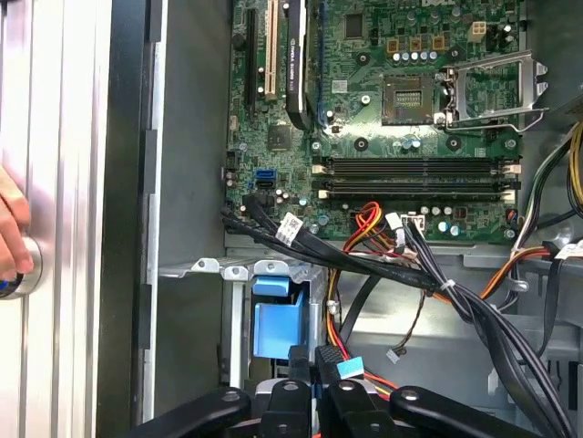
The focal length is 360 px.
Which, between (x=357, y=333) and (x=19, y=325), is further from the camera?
(x=19, y=325)

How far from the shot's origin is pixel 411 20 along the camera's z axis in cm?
30.7

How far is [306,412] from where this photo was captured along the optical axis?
0.095 meters

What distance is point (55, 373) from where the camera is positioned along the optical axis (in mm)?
383

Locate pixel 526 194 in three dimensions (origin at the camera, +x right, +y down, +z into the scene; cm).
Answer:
(19.5, -2.3, 29.3)

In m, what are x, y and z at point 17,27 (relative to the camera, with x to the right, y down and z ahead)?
(-0.305, -0.219, 0.402)

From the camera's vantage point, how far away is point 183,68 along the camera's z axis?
0.781ft

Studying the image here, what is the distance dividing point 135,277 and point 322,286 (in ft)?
0.374

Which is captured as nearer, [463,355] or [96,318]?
[463,355]

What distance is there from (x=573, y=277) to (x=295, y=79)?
8.46 inches

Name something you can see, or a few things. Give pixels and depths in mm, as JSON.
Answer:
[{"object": "blue carrier handle", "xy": [273, 324], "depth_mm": 177}]

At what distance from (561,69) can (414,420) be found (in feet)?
0.866

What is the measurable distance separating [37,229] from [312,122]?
0.319m

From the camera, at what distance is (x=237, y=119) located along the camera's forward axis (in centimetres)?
32.9

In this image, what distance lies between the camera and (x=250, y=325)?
0.183m

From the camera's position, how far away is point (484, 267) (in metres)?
0.301

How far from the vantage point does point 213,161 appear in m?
0.300

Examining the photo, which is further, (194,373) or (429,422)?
(194,373)
